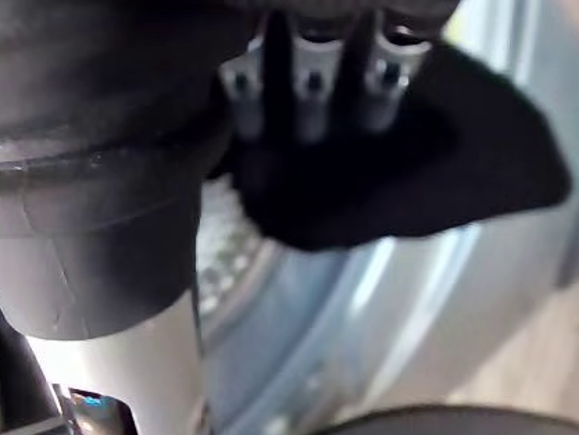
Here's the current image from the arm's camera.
Input: Give an estimate of the distance between the surface at [350, 10] and the surface at [149, 362]. Answer in a sentence.
Output: Measured point to point, the surface at [350, 10] and the surface at [149, 362] are 0.083m apart.
Input: what depth is the surface at [53, 95] at
Answer in a sentence.
Output: Measured from the camera, the surface at [53, 95] is 0.043m away.
Input: Estimate depth: the surface at [74, 398]. Answer in a sentence.
Output: Looking through the camera, the surface at [74, 398] is about 0.069m away.
Input: How much larger is the depth of the surface at [350, 10] than that of the surface at [149, 362]? Answer in a sentence.
Output: From the camera, the surface at [350, 10] is more distant than the surface at [149, 362] by 0.027m.
Input: quick q: the surface at [500, 18] under 0.09m from the cam? Reply YES or NO.
Output: NO
Input: How far apart, point to point, are the surface at [45, 138] and the surface at [500, 18]? Answer in a sentence.
Output: Going straight from the surface at [45, 138] to the surface at [500, 18] covers 0.238m.
